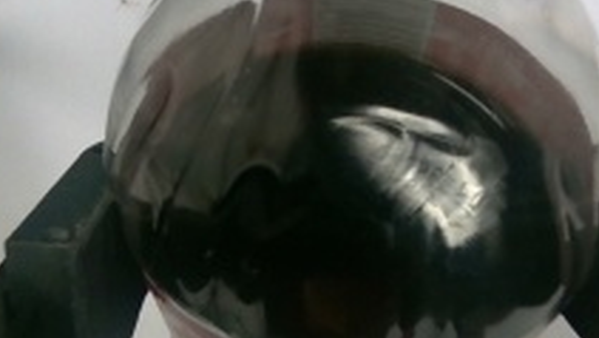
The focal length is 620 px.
depth to pixel (126, 200) (cm): 8
depth of the bottle near (364, 222) (cm): 7
depth order pixel (35, 15) vs pixel (418, 83) - farther: pixel (35, 15)
pixel (41, 220) compared to pixel (1, 55), nearer: pixel (41, 220)
